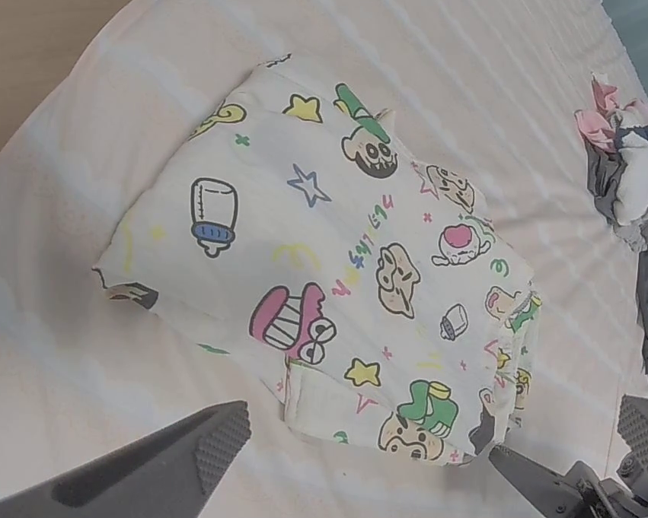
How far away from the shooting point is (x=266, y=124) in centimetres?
21.3

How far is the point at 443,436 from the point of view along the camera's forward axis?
250mm

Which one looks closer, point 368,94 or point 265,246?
point 265,246

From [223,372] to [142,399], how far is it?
0.145ft

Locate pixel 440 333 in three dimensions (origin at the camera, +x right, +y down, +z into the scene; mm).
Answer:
(78, 53, 264)

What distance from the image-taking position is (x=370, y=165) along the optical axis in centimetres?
24.3

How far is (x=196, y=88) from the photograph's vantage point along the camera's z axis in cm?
23.3

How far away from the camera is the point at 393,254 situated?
0.828 ft

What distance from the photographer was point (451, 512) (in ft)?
0.955

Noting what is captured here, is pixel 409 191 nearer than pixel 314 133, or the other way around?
pixel 314 133

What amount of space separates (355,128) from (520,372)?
10.18 inches

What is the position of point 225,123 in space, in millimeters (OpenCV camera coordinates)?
(-54, -70, 205)

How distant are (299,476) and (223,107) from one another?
0.216m

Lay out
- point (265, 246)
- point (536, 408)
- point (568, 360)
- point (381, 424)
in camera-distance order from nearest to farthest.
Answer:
point (265, 246) → point (381, 424) → point (536, 408) → point (568, 360)

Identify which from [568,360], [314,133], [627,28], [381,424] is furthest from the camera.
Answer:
[627,28]

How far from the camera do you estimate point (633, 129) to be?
0.568 meters

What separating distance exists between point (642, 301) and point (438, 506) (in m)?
0.647

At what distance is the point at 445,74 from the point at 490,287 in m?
0.229

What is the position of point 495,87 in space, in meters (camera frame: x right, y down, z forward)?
(0.203, -0.212, 0.422)

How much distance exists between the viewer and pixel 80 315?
186mm

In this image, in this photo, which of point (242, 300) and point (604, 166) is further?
point (604, 166)

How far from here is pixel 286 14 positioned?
0.907ft

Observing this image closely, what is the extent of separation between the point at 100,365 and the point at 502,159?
1.357 ft
